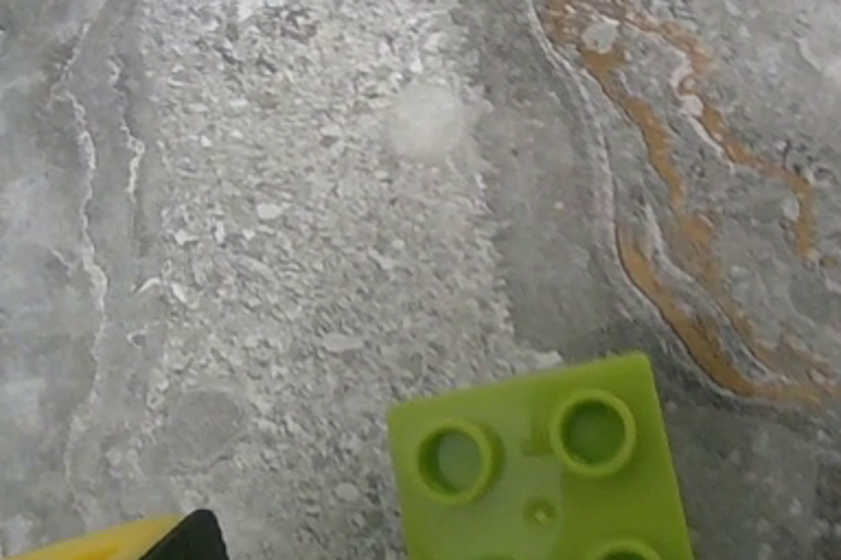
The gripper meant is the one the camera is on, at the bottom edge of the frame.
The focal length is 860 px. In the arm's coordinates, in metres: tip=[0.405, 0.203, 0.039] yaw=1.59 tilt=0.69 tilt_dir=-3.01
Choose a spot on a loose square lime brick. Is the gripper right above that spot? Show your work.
Loose square lime brick: pixel (544, 510)
Spot straight below the gripper: (558, 546)
Gap right in the picture: about -0.002 m
Gap up in the picture: about 0.004 m
Picture right, in the arm's axes = (cos(yaw), sin(yaw)) = (cos(1.59), sin(1.59)) = (-0.019, 1.000)
Picture up, in the arm's axes = (-sin(yaw), cos(yaw)) = (-1.000, -0.019)
Move = gap right * picture right + gap up * picture up = -0.002 * (-0.019, 1.000) + 0.004 * (-1.000, -0.019) = (-0.004, -0.002) m
Goal = tip + move = (0.405, 0.203) + (-0.004, -0.002) = (0.401, 0.201) m
Distance to move = sqrt((-0.004)^2 + (-0.002)^2) = 0.004 m
Lined up (within 0.02 m)? 0.004 < 0.02, so yes
